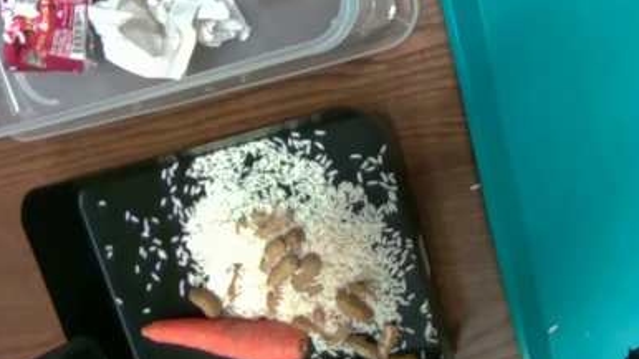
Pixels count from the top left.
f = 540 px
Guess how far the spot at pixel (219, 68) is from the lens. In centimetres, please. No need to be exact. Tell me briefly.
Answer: The spot at pixel (219, 68) sits about 33 centimetres away.
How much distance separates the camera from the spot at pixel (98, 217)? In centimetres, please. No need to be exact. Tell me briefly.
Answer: 41 centimetres.
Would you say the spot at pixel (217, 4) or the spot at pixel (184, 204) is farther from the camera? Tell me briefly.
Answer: That's the spot at pixel (184, 204).
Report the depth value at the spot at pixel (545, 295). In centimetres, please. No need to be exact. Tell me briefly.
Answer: 29 centimetres from the camera.
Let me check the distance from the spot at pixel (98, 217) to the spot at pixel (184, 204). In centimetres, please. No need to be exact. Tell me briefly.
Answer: About 8 centimetres.
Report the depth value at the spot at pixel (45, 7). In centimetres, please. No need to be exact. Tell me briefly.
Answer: Depth: 35 centimetres.
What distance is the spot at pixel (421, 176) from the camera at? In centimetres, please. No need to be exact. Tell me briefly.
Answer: 30 centimetres.
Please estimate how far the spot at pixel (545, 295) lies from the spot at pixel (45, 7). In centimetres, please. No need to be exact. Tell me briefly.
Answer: 35 centimetres
